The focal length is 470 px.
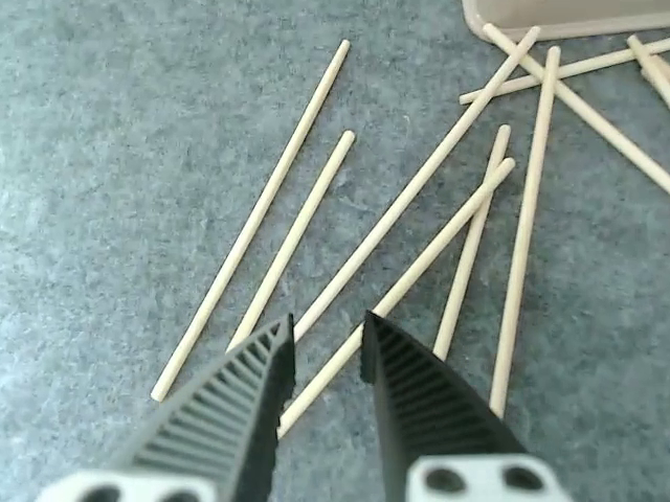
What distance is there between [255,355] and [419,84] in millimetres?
176

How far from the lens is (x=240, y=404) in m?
0.094

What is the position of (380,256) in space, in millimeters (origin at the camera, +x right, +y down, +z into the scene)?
(21, 2, 214)

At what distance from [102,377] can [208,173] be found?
0.104 meters

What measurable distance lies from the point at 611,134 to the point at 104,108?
24.8 cm

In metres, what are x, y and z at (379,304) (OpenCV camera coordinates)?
(0.020, 0.023, 0.205)

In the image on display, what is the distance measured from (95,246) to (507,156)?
0.199 metres

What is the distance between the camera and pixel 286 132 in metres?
0.234

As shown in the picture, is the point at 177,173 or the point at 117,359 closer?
the point at 117,359

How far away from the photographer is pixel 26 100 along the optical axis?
25.0 centimetres

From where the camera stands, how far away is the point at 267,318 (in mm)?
210

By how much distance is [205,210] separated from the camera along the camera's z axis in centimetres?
22.5

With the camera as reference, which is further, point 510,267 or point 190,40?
point 190,40

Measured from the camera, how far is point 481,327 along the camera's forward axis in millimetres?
202

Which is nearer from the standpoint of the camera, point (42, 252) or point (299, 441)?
point (299, 441)

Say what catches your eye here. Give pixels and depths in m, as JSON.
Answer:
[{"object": "mat", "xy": [125, 157], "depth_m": 0.236}]

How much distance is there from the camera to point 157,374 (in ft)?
0.677

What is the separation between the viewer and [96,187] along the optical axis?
0.233 metres
